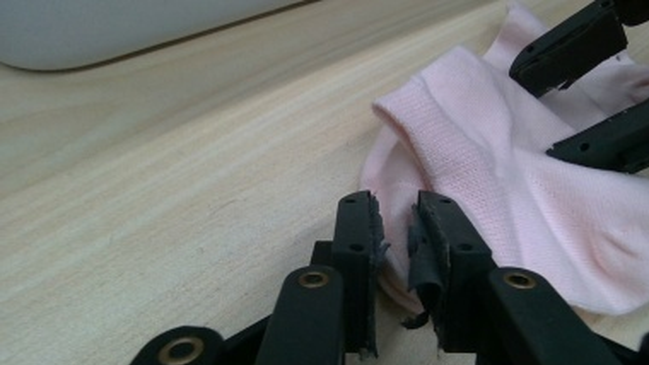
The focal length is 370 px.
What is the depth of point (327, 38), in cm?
17.0
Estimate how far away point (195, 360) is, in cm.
5.3
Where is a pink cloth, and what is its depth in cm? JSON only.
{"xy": [579, 224], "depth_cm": 10.8}
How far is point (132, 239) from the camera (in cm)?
10.7
